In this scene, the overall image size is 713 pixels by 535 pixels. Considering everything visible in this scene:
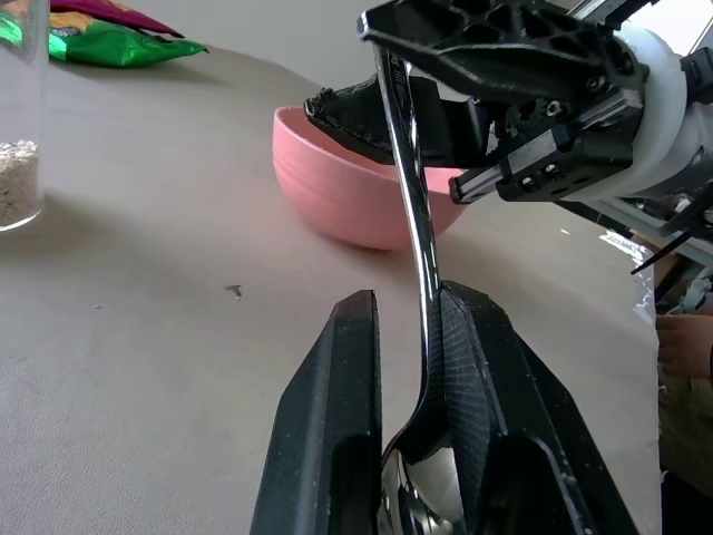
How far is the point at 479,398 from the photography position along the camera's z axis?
63 mm

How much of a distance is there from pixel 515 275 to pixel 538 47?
26.6 centimetres

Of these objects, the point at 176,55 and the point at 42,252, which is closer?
the point at 42,252

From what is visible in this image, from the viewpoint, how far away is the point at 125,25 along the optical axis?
45.6 centimetres

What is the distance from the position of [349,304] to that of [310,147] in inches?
6.09

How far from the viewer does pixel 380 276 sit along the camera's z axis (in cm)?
25.5

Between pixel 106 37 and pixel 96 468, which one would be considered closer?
pixel 96 468

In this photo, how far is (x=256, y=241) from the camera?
245 mm

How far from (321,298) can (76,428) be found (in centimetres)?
11.9

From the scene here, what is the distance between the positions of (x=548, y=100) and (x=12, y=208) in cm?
20.3

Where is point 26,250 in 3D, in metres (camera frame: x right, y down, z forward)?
(-0.137, -0.008, 0.176)

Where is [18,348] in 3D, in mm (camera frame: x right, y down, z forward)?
(-110, 26, 138)

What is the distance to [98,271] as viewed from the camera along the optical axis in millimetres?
181

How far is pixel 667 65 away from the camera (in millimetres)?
137

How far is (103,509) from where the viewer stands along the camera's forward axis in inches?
4.32

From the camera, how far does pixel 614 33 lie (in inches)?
5.43

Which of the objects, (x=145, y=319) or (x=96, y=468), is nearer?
(x=96, y=468)

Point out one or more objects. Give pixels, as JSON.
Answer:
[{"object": "spoon", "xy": [418, 256]}]
